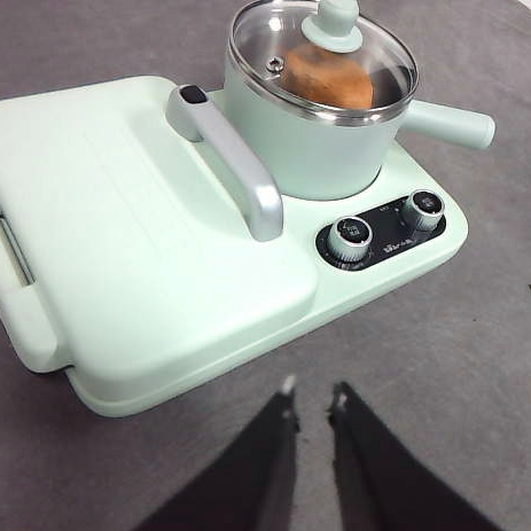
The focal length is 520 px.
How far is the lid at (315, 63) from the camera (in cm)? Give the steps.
True size ~ 15.4 cm
Edges: (233, 63), (414, 63)
Apparent size = 414 - 233 = 181 px
Distance = focal length * true size / apparent size = 520 * 15.4 / 181 = 44.2 cm
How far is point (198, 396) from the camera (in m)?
0.38
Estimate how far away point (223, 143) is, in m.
0.36
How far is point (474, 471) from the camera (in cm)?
39.4
